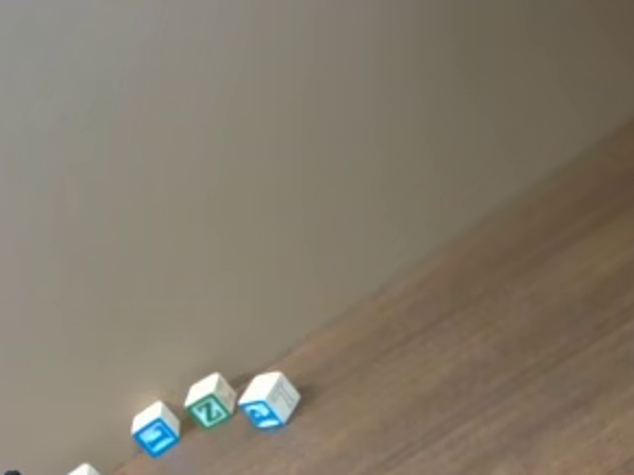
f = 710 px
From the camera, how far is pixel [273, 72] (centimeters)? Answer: 59.5 centimeters from the camera.
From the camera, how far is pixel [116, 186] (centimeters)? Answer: 60.2 centimeters from the camera.
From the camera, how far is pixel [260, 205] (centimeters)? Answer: 62.0 centimeters from the camera.
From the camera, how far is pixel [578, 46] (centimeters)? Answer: 62.0 centimeters from the camera.
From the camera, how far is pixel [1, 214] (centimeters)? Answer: 59.7 centimeters from the camera.
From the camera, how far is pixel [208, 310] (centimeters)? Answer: 63.7 centimeters from the camera.
